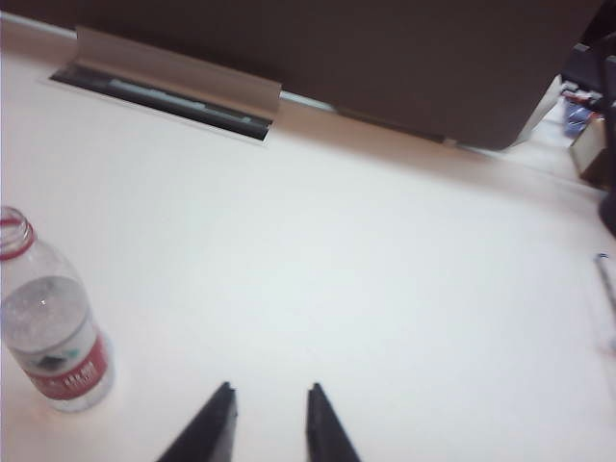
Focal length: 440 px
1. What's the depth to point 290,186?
663 mm
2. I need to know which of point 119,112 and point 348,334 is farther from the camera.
point 119,112
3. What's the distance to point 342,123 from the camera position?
802 mm
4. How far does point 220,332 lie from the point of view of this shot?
484 mm
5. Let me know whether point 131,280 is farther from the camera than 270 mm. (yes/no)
yes
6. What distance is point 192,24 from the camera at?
733 mm
